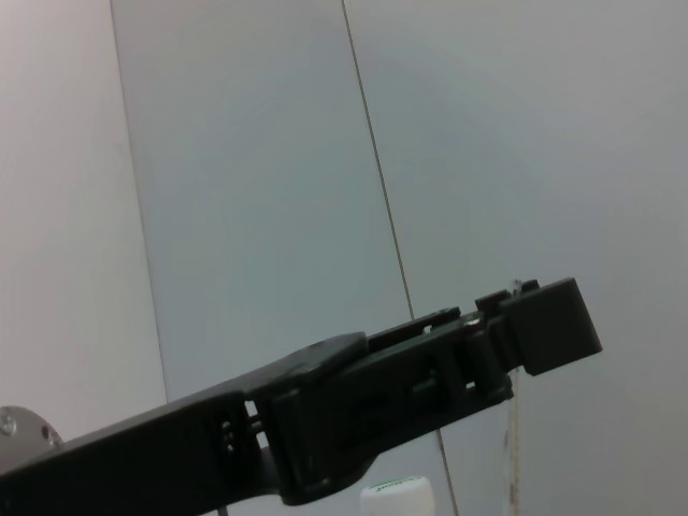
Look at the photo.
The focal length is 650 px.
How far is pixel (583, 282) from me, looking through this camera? Around 48.6 centimeters.
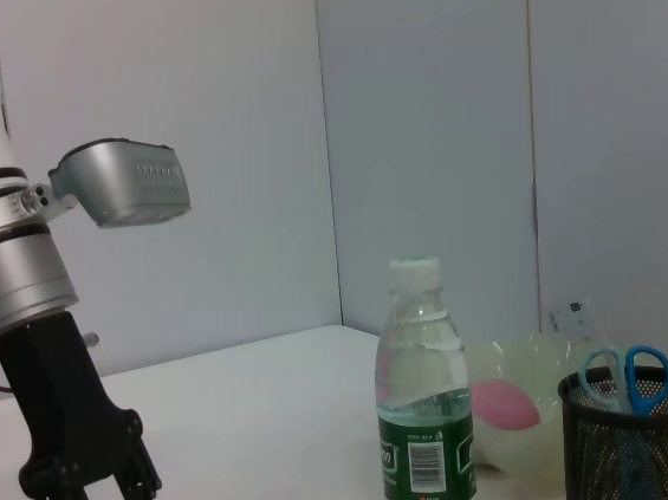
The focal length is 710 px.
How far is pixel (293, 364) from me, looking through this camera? Around 85.3 centimeters.
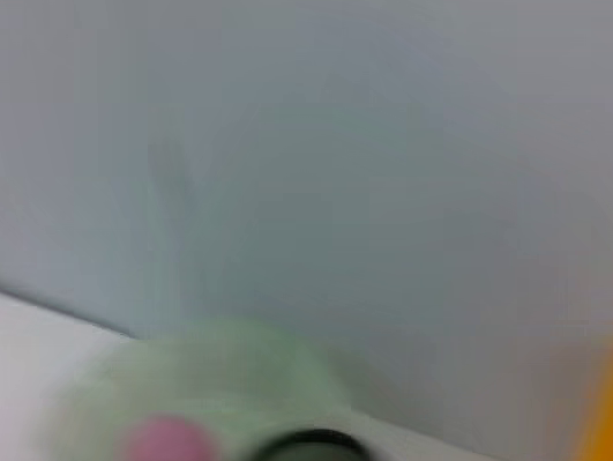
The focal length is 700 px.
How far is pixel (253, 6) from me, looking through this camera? Around 48.2 centimeters.
